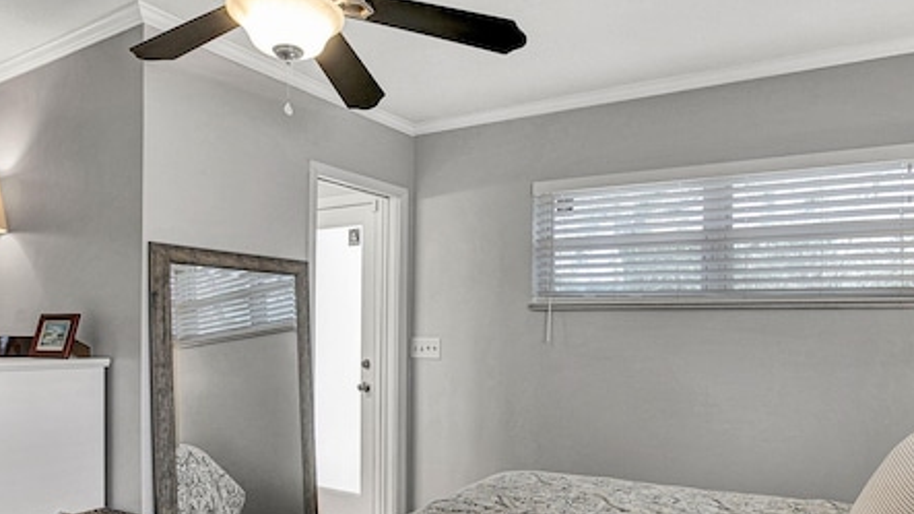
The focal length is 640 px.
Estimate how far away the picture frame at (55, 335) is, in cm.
257.4
